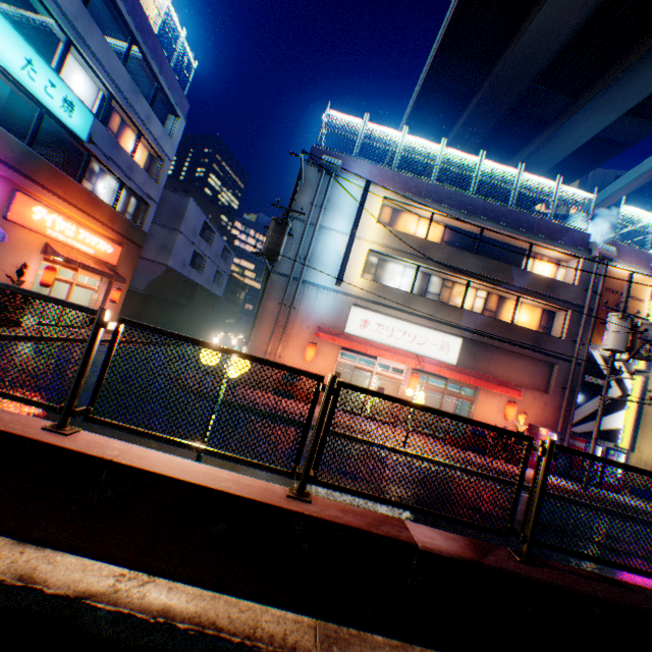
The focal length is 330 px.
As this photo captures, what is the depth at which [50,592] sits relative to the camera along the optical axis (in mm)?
2434

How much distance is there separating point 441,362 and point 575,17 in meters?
20.6

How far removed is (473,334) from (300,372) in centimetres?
1542

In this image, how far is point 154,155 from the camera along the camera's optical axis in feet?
66.9

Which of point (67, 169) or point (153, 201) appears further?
point (153, 201)

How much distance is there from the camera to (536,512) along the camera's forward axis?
3.49 metres

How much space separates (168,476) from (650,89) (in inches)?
1280

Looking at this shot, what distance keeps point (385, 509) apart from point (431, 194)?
51.7 ft

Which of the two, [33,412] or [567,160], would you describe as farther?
[567,160]

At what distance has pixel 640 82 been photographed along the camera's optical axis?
20344 mm

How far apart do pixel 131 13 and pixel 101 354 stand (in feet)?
50.9

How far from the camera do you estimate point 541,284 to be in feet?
56.7

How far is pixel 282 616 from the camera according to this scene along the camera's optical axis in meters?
2.81

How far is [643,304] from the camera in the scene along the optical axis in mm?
17344

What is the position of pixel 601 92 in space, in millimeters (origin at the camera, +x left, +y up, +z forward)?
(-18280, 15509, 21625)

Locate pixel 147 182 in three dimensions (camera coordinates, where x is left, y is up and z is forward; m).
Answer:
(10.70, 8.57, 19.52)

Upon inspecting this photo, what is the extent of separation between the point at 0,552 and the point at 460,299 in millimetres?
18728

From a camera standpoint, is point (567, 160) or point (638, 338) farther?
point (567, 160)

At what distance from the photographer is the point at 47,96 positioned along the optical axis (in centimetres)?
1210

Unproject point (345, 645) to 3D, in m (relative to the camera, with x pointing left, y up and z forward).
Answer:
(-0.17, -2.65, 2.71)

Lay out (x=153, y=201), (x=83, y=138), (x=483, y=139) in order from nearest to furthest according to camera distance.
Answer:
(x=83, y=138) < (x=153, y=201) < (x=483, y=139)

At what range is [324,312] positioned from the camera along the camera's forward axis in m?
16.5

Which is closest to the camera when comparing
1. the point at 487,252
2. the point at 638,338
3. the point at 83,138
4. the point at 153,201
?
the point at 638,338
